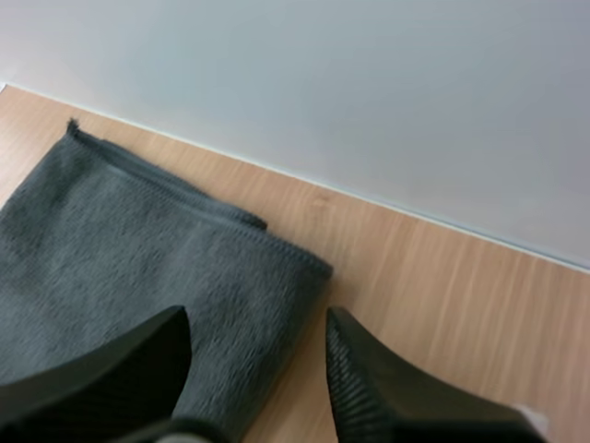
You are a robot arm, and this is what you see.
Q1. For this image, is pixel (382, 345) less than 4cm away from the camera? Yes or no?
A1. no

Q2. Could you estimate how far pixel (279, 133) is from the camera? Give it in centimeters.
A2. Estimated at 18.1cm.

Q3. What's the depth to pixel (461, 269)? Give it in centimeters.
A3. About 14.6cm.

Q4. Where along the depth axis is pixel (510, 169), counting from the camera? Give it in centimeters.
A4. The depth is 13.6cm.

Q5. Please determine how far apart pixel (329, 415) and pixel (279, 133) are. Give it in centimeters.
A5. Close to 13.0cm.

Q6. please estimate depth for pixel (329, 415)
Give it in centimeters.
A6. Roughly 13.8cm.

